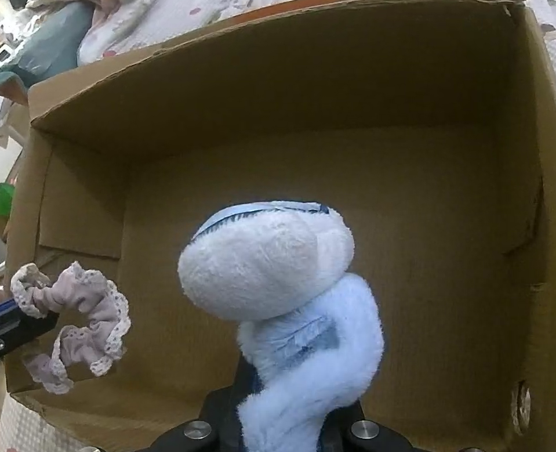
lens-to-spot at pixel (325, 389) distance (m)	0.074
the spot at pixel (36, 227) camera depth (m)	0.201
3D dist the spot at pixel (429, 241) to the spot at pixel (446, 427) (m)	0.102
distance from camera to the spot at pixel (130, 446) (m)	0.132
